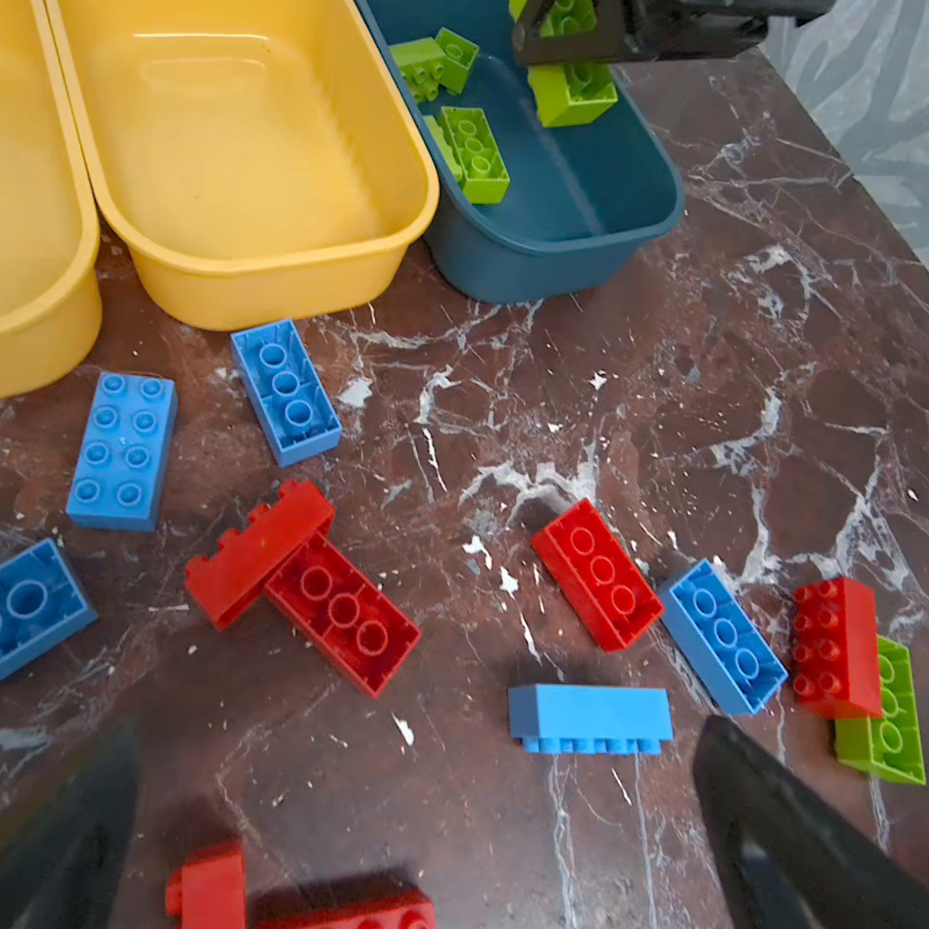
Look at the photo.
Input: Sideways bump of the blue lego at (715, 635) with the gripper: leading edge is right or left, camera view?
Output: right
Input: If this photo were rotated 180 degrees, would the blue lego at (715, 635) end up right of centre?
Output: no
